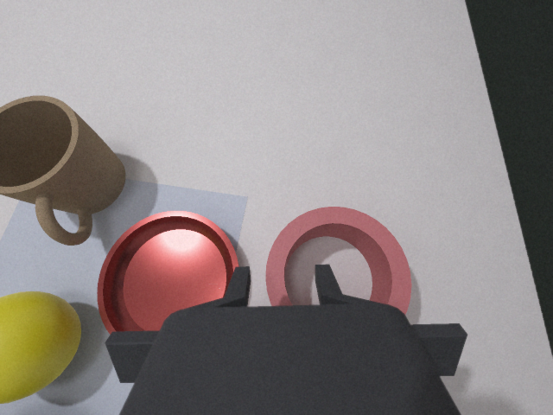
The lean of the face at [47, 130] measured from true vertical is 5 deg.
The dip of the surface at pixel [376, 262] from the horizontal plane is 90 deg.
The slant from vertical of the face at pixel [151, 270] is 90 deg.
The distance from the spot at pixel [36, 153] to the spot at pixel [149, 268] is 148 mm.
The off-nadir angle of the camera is 18 deg.
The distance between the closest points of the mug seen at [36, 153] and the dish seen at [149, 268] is 20 mm.
